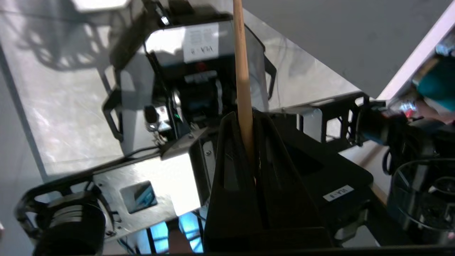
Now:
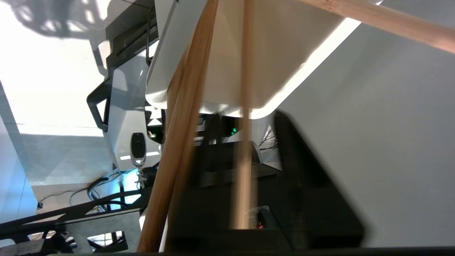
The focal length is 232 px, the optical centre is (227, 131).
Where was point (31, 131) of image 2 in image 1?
[55, 170]
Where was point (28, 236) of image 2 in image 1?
[72, 189]
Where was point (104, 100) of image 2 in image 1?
[116, 107]
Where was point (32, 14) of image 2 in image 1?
[49, 53]
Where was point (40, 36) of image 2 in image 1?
[57, 72]
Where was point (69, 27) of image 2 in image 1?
[79, 59]
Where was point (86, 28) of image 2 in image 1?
[92, 58]
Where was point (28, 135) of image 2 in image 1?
[54, 175]
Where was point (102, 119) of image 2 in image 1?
[117, 128]
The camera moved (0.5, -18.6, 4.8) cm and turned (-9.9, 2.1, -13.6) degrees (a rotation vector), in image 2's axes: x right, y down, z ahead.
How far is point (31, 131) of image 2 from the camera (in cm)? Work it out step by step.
In image 1: (55, 170)
Lens distortion: small
Without the rotation = (55, 170) rotated by (9.9, -2.1, 13.6) degrees = (42, 87)
Shift in y = 87 - 131 = -44 px
Pixels from centre = 87 - 131 = -44 px
Depth = (focal length * move down - pixels from centre * move ahead) / shift = (232 * (-18.6) - (-44) * 4.8) / (-44) = (-4315.2 - (-211.2)) / (-44) = -4104 / (-44) = 93.3 cm
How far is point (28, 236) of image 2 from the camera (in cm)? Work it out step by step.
In image 1: (72, 189)
Lens distortion: small
Without the rotation = (72, 189) rotated by (9.9, -2.1, 13.6) degrees = (57, 110)
Shift in y = 110 - 236 = -126 px
Pixels from centre = 110 - 131 = -21 px
Depth = (focal length * move down - pixels from centre * move ahead) / shift = (232 * (-18.6) - (-21) * 4.8) / (-126) = (-4315.2 - (-100.8)) / (-126) = -4214.4 / (-126) = 33.4 cm
